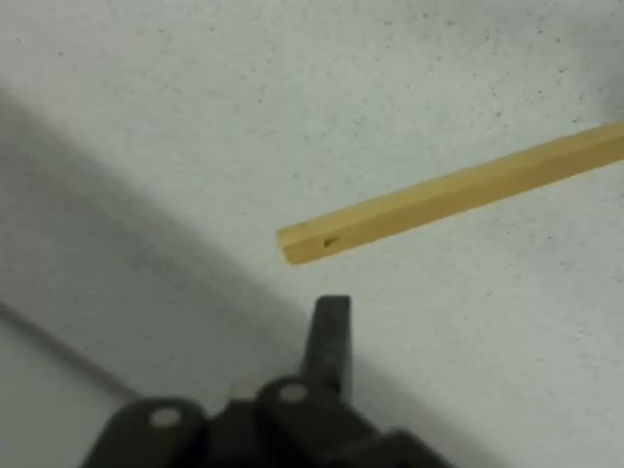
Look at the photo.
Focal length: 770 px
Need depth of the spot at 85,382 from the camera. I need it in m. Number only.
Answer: 0.491
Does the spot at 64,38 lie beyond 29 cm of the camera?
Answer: yes
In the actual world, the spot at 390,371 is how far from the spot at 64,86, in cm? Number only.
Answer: 29.1
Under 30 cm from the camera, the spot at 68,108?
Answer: no
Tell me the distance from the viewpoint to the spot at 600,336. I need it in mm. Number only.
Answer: 466
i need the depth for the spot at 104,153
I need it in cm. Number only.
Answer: 50.4
